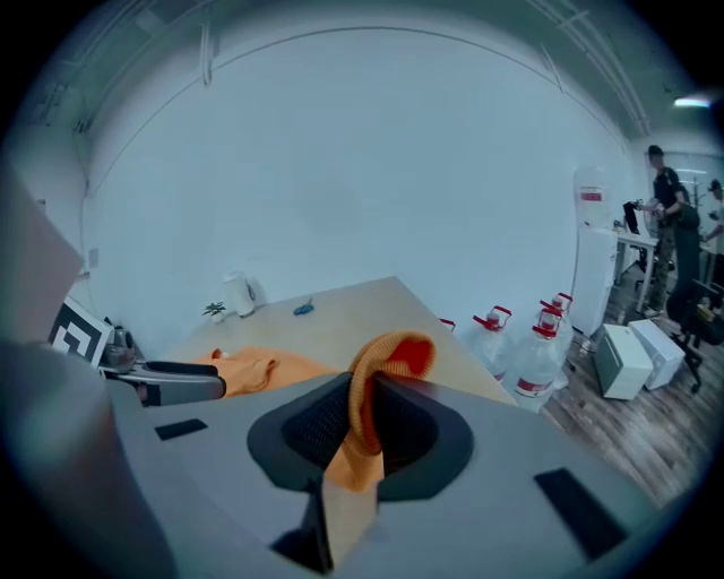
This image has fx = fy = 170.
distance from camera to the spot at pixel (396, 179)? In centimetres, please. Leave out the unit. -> 62.7
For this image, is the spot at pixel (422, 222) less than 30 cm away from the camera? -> No.
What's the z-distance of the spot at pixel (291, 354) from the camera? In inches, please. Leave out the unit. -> 12.8
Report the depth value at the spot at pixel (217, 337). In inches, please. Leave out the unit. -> 19.5
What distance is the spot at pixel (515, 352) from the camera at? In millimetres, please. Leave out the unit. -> 633
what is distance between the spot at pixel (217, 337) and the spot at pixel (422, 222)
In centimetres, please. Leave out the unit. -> 92.5
